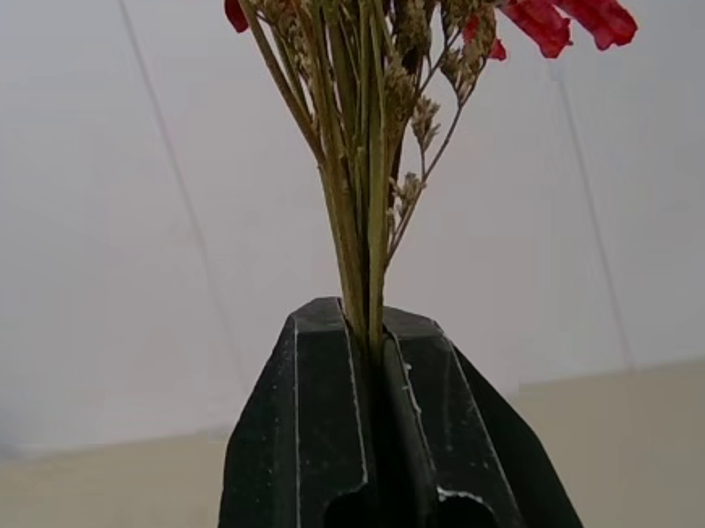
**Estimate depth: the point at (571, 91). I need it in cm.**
I'd estimate 55 cm.

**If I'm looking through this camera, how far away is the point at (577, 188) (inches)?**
Maybe 22 in.

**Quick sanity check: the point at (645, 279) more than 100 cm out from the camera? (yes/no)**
No.

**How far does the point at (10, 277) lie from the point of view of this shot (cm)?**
79 cm, roughly.

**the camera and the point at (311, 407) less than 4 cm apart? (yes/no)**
No.

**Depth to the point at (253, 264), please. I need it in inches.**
The camera is 27 in from the point at (253, 264).

